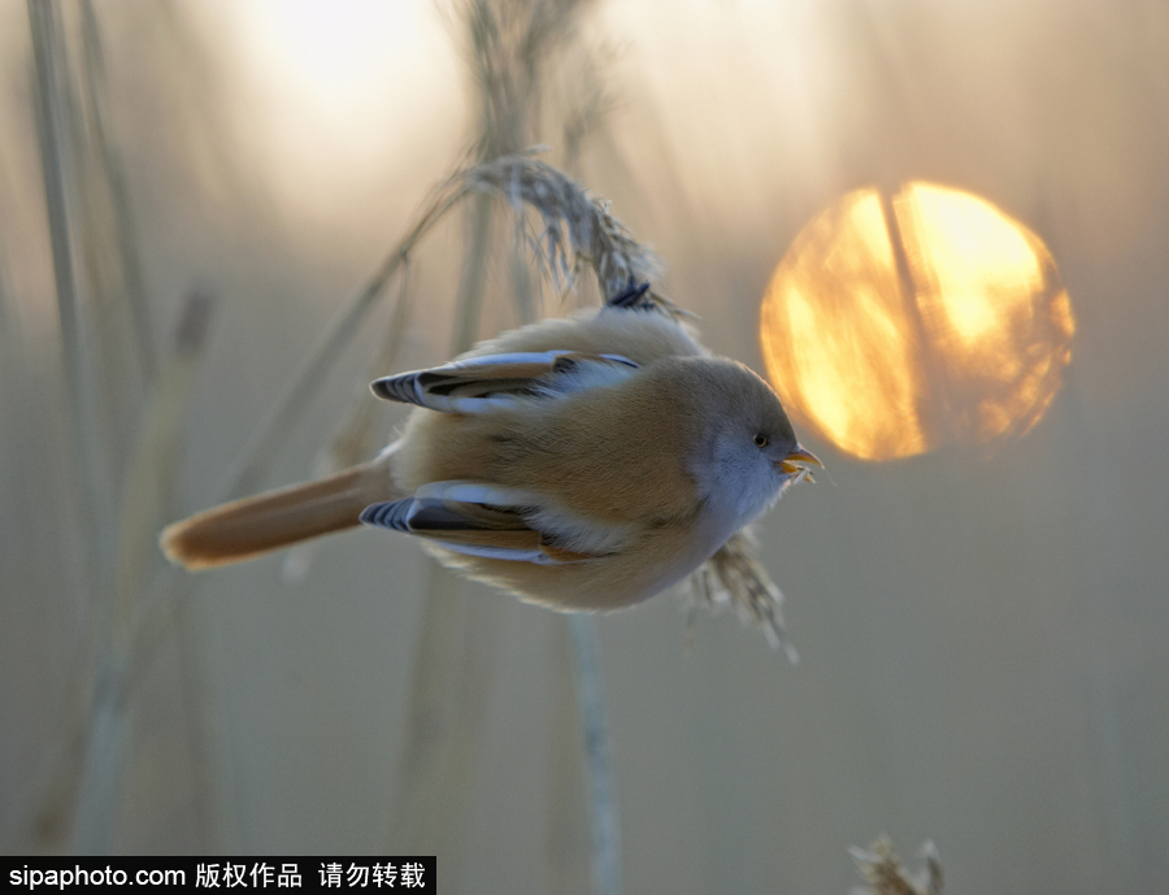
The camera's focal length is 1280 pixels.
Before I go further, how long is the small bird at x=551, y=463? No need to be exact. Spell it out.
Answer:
Fourteen centimetres.
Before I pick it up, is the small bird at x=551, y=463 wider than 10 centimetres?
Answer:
No.
